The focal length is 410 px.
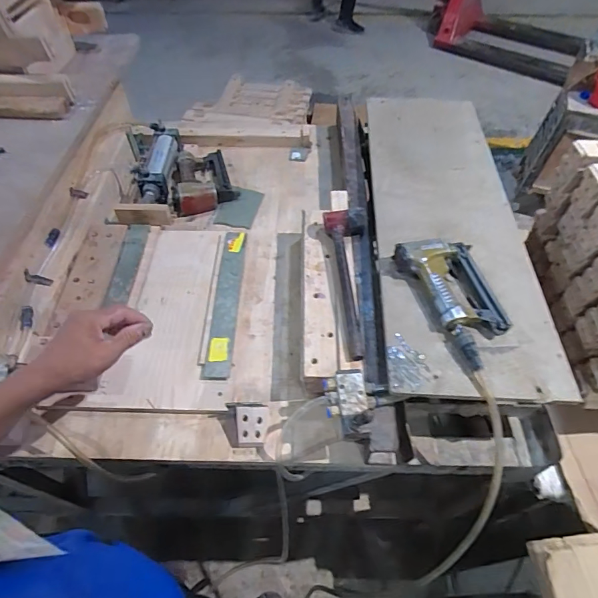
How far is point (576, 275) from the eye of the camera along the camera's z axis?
817 millimetres

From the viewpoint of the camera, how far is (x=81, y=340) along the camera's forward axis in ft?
1.681

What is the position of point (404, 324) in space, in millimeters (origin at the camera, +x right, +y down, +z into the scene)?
(176, 42, 692)

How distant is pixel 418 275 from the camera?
0.717 metres

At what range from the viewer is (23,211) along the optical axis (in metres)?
0.876

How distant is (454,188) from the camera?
2.916ft

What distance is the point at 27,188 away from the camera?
92.5cm

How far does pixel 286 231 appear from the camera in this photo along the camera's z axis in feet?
3.285

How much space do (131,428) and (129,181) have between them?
2.347ft

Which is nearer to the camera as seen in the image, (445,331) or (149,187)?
(445,331)

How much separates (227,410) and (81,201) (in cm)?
64.9

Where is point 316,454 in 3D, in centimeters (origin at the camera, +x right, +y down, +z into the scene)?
(2.9, 25.7, 68.5)

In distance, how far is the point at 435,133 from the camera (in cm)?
102.8

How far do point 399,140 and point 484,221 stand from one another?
1.089 feet

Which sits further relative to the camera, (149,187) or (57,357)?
(149,187)

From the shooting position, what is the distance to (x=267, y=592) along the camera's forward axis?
122.4cm

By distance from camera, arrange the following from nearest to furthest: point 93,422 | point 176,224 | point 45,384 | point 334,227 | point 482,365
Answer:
point 45,384, point 482,365, point 93,422, point 334,227, point 176,224

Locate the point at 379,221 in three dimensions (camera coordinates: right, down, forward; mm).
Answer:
(156, -150, 804)

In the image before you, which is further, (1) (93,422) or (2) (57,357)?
(1) (93,422)

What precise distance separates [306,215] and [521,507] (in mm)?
945

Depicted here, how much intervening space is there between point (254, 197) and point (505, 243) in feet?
2.038

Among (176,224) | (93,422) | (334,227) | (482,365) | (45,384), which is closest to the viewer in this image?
(45,384)

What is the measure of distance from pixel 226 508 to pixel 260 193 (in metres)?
0.855
